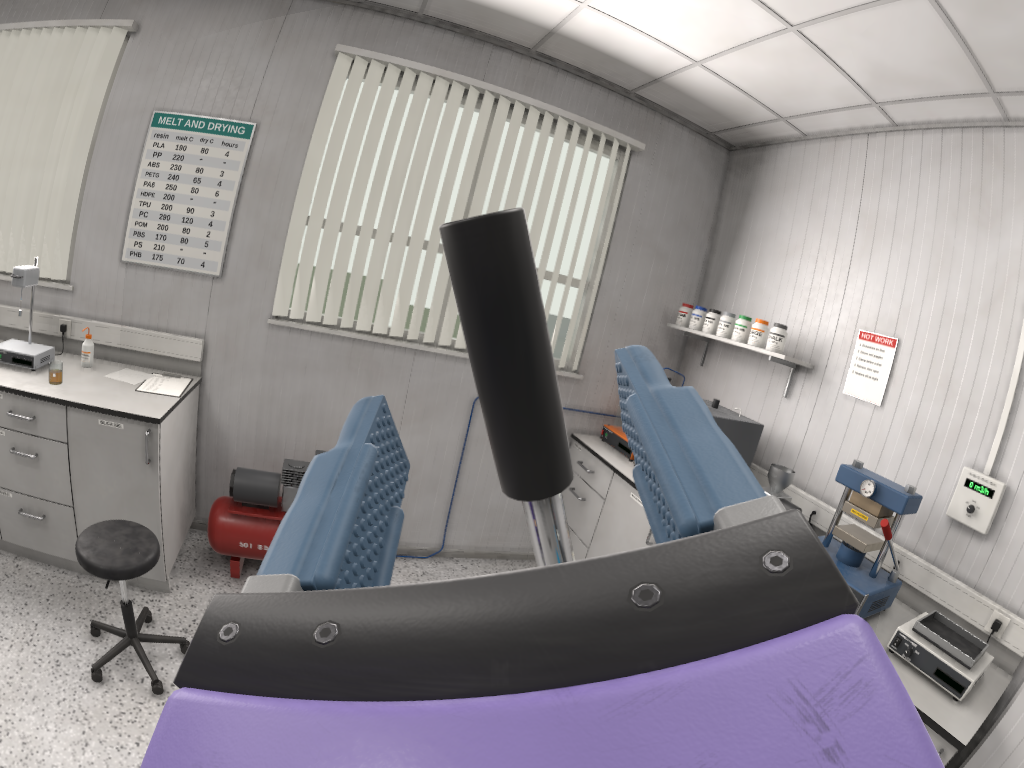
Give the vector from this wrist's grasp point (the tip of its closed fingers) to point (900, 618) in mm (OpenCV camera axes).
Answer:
(1451, 866, 1169)

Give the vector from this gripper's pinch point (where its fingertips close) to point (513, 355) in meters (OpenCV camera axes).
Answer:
(0.002, -0.018, 0.023)

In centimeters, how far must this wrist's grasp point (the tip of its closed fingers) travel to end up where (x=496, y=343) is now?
3.1

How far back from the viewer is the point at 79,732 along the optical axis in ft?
3.048

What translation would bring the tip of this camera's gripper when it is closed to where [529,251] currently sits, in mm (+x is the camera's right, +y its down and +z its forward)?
(8, -55, 20)

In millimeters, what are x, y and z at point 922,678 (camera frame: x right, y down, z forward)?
(1245, 893, 962)

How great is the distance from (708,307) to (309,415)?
2424 millimetres

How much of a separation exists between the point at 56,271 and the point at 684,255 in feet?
11.789

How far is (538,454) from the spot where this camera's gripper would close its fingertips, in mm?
42

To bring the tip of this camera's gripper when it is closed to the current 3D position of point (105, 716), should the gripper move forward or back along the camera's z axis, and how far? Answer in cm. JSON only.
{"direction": "forward", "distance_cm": 89.9}

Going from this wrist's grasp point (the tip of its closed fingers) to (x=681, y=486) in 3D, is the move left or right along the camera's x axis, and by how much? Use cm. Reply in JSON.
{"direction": "right", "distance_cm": 3.3}

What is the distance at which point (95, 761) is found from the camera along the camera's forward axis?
86.8 centimetres

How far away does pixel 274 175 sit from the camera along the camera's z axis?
6.846ft

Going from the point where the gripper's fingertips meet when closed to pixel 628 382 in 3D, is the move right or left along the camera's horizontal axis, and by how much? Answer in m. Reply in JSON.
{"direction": "right", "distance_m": 0.032}

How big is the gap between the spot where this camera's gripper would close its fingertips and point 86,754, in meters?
1.966

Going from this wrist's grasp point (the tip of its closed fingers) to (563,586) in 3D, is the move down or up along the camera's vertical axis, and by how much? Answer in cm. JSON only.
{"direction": "down", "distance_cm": 1.8}

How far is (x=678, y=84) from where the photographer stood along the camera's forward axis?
2222 mm

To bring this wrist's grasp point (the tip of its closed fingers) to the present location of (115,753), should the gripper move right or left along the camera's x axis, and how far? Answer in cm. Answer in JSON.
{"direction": "left", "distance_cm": 130.0}

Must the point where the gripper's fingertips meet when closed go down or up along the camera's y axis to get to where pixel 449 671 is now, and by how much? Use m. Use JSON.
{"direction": "down", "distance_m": 0.026}

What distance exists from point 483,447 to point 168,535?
174.0 centimetres
